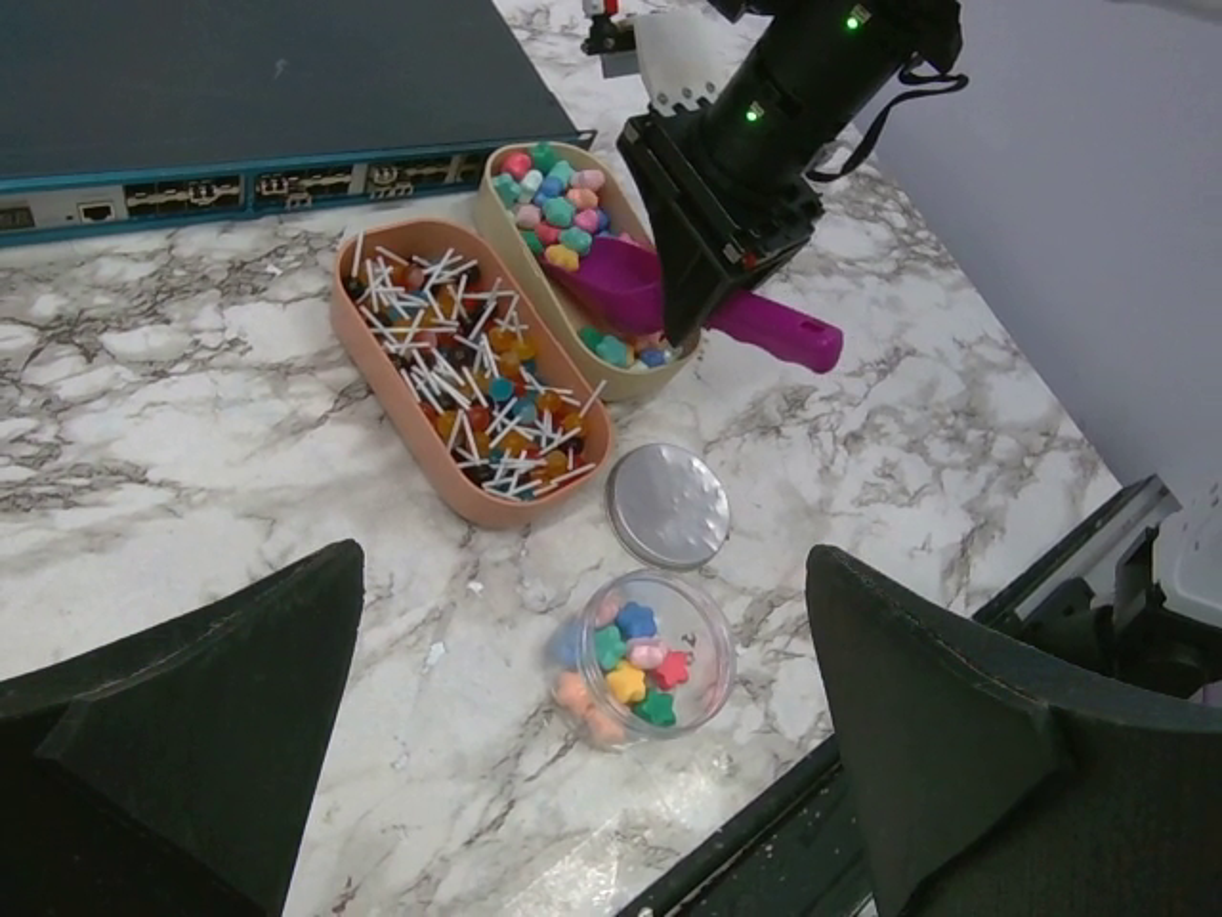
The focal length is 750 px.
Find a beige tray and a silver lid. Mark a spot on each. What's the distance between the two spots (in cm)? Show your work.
Beige tray: at (493, 220), depth ≈ 49.0 cm
Silver lid: at (669, 507), depth ≈ 47.0 cm
Difference across the image ≈ 21.9 cm
Depth difference = 49.0 − 47.0 = 2.0 cm
Total distance = √(difference across the image² + depth difference²) = √(21.9² + 2.0²) = 22.0 cm
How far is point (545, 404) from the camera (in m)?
0.445
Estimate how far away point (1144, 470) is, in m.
0.735
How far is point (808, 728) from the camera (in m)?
0.453
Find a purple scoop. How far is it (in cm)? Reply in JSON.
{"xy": [617, 281], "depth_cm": 49.2}
